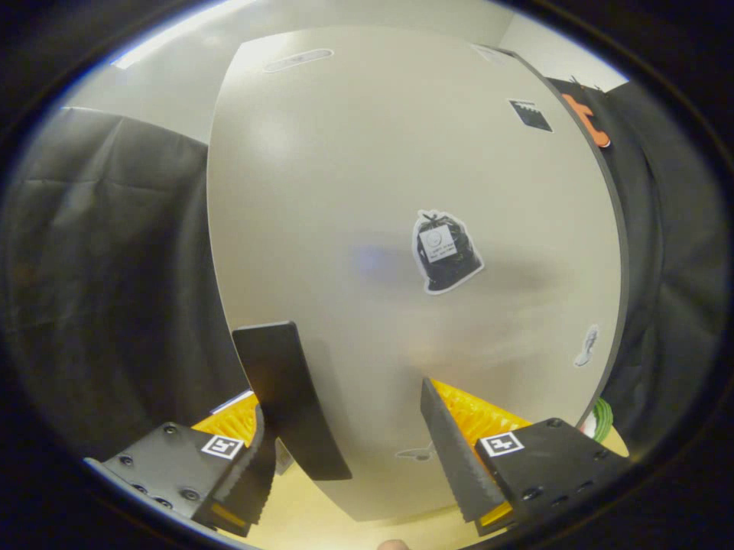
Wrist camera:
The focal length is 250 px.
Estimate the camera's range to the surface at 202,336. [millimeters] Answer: Approximately 592 millimeters.
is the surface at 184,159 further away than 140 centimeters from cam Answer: No.
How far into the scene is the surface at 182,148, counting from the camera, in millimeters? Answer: Approximately 583 millimeters.
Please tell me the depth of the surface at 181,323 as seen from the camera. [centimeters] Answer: Approximately 54.4 centimeters.
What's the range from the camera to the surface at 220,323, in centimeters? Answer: Approximately 65.9 centimeters.
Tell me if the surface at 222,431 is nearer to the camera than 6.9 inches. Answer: Yes.
